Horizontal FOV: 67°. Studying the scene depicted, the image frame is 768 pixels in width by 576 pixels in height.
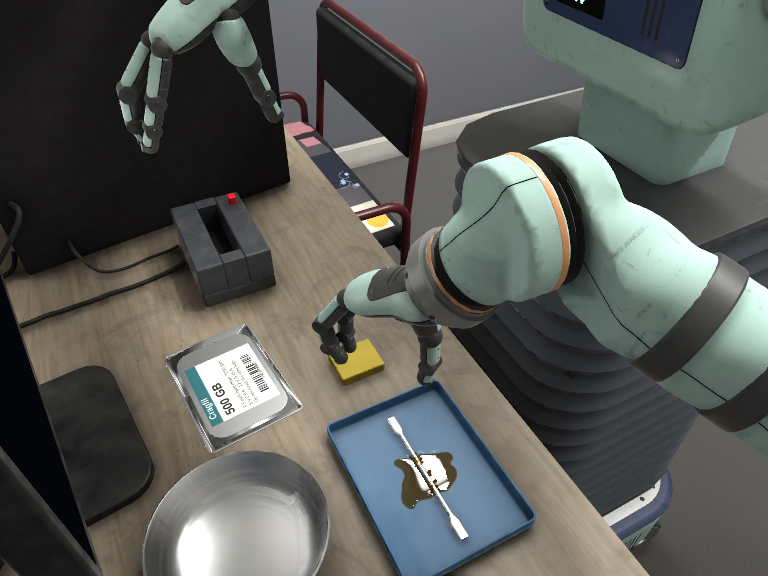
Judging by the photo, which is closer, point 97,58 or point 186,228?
point 97,58

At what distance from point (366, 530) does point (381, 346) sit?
213 mm

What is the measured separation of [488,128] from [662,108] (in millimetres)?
237

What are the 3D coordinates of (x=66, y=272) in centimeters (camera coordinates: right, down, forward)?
(-41.2, -2.0, 75.4)

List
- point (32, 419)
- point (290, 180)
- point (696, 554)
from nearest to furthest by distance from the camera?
point (32, 419) → point (290, 180) → point (696, 554)

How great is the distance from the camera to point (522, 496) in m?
0.52

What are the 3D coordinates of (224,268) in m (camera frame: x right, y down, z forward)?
(-0.186, -0.023, 0.679)

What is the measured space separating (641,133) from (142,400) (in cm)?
59.7

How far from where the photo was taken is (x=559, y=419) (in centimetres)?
74.1

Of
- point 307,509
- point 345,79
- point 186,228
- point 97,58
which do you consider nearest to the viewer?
point 307,509

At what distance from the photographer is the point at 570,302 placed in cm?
32.0

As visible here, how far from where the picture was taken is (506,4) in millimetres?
2244

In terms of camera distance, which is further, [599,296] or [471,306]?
[471,306]

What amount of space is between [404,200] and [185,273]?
68.3cm

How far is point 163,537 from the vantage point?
1.585 feet

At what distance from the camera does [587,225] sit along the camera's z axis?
280 millimetres

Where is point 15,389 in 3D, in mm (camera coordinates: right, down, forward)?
(-248, 68, 391)

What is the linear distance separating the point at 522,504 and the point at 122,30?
64.6cm

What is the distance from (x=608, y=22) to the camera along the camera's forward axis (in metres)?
0.54

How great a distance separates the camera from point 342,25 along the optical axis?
139.5 cm

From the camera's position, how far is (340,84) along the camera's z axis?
58.83 inches

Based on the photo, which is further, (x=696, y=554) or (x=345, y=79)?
(x=345, y=79)

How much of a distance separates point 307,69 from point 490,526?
1.84 meters
